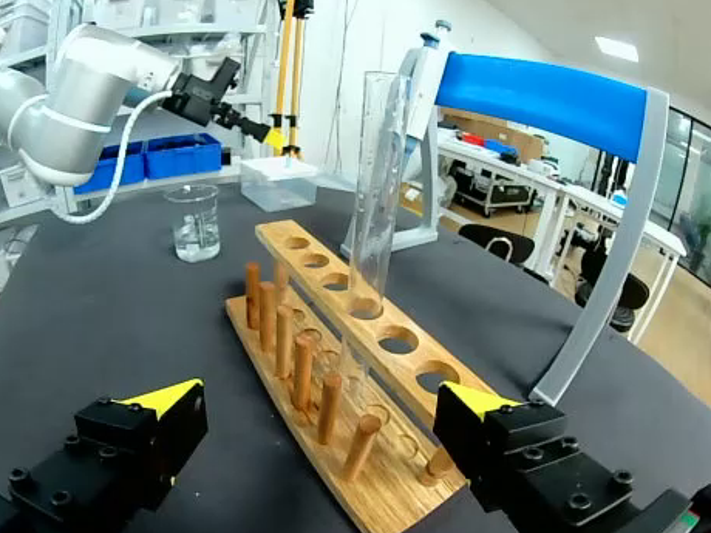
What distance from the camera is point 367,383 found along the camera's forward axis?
228 mm

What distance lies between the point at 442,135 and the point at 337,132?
3.042 feet

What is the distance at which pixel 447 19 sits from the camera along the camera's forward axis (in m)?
2.62

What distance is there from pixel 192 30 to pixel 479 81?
1657 mm

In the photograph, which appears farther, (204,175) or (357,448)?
(204,175)

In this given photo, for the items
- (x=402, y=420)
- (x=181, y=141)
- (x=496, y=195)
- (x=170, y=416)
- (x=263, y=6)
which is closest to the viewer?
(x=170, y=416)

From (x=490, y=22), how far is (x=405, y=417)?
4.52 metres

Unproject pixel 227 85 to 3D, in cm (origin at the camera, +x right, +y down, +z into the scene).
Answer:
(-17.7, -26.3, 39.2)

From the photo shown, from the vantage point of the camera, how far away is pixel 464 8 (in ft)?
8.74

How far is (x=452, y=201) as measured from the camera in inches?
133.77

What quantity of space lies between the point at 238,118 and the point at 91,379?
0.40m

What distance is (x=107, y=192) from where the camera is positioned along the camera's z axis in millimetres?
1271

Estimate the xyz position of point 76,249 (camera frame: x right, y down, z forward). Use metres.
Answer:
(-0.414, -0.028, 0.355)

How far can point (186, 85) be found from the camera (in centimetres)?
36.0

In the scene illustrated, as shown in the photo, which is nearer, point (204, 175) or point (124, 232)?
point (124, 232)

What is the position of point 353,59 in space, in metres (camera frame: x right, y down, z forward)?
(0.020, -1.715, 2.316)

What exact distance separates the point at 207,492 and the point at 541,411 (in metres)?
0.18

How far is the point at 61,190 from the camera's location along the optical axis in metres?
1.13

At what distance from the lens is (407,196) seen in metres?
2.28

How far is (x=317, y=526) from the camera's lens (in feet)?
0.46

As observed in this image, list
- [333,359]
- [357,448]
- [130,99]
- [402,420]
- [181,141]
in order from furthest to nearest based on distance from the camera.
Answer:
1. [181,141]
2. [130,99]
3. [333,359]
4. [402,420]
5. [357,448]

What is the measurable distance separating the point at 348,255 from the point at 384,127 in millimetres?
284
